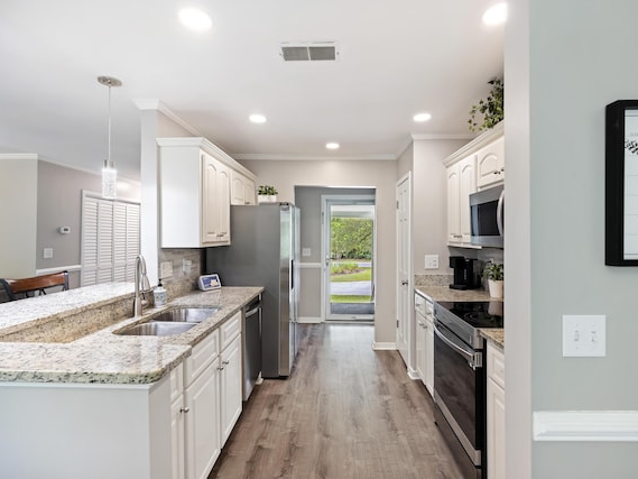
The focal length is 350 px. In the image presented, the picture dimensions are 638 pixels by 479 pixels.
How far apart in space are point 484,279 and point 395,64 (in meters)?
2.03

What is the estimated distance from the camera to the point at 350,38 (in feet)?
6.13

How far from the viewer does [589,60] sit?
1.01 meters

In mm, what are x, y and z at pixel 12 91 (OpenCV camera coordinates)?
(-2271, -1099, 2668)

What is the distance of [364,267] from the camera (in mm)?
6014

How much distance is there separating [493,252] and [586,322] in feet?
7.17

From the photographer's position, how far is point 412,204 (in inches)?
141

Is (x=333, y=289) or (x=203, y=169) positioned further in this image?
(x=333, y=289)

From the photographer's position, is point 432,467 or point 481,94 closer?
point 432,467

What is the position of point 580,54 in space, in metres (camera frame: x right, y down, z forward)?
(0.75, -0.53, 1.01)

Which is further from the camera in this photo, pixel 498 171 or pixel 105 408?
pixel 498 171

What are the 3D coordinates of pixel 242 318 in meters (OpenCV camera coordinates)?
(-0.61, 0.63, 2.86)

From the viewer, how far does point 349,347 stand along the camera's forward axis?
4615 mm

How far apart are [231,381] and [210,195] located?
1.53 m

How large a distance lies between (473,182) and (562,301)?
201 cm

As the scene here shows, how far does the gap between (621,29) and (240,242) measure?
3.14 meters

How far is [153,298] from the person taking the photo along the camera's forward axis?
2.71 meters

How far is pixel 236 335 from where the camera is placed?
8.66ft

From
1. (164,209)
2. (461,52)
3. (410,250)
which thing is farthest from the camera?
(410,250)

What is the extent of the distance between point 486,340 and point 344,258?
412 cm

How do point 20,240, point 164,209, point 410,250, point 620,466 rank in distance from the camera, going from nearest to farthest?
point 620,466 < point 164,209 < point 410,250 < point 20,240

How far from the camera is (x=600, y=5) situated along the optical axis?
1.01 metres

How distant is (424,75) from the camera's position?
2301 mm
